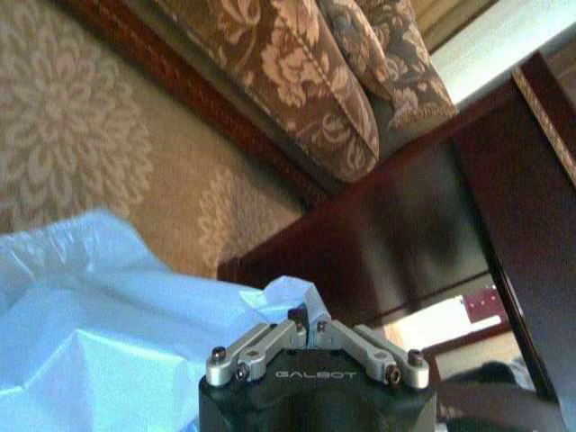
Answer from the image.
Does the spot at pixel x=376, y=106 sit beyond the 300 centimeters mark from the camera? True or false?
false
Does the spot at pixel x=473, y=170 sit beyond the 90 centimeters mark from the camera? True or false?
false
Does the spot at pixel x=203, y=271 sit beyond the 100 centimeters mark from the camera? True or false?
false
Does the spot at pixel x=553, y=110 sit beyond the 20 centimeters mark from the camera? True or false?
true
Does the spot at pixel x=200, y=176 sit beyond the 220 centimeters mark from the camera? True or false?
false
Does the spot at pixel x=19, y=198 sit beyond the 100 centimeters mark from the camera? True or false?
false
